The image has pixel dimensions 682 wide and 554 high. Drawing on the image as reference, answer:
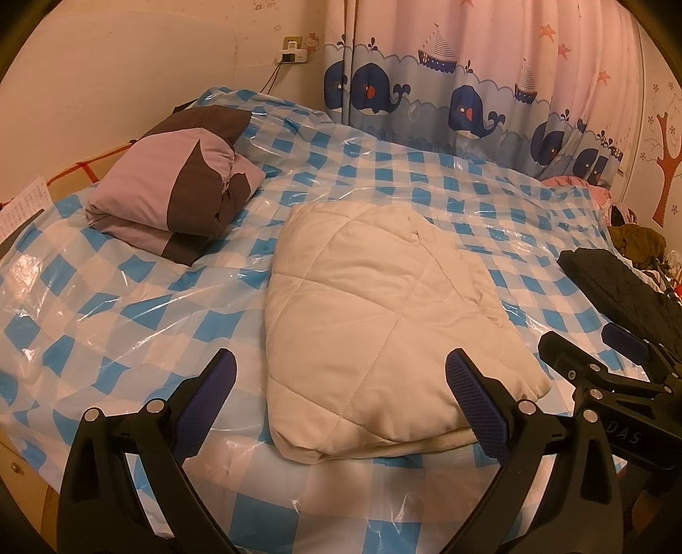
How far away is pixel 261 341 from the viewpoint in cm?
27.4

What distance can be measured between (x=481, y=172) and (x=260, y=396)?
95.7 centimetres

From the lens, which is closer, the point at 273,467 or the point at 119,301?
the point at 273,467

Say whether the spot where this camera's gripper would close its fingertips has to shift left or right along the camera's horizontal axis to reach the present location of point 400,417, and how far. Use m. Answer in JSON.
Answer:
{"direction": "right", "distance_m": 0.041}

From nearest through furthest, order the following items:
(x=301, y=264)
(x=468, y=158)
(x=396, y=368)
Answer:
(x=396, y=368)
(x=301, y=264)
(x=468, y=158)

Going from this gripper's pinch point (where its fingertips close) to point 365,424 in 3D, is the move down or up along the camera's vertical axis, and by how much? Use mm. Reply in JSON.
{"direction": "down", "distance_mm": 63}

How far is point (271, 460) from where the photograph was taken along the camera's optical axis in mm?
183

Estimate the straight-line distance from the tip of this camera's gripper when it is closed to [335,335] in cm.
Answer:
6.7

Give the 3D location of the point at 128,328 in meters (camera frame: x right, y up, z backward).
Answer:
(-0.249, -0.058, -0.235)

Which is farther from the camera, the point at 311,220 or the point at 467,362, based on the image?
the point at 311,220

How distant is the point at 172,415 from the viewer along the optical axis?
0.064 metres

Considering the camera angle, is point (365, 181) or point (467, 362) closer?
point (467, 362)

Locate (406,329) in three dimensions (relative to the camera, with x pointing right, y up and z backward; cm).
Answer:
(5.2, -3.9, -19.8)

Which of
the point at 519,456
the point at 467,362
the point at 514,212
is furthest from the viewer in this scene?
the point at 514,212

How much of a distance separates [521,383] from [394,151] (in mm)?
840

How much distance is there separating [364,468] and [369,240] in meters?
0.218

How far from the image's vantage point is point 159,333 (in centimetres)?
25.4

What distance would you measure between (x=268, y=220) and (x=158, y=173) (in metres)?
0.253

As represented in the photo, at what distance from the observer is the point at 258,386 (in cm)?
23.4

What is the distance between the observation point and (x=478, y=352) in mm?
193

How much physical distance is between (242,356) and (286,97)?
3.964 feet

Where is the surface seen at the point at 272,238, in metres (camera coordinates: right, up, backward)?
(-0.125, 0.076, -0.481)

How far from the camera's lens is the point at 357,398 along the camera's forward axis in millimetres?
166

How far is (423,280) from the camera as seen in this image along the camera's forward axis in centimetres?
24.3

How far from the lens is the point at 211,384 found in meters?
0.087

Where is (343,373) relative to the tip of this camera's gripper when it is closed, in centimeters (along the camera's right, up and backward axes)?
(0.3, -3.1, -4.6)

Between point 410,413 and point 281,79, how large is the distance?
52.49 inches
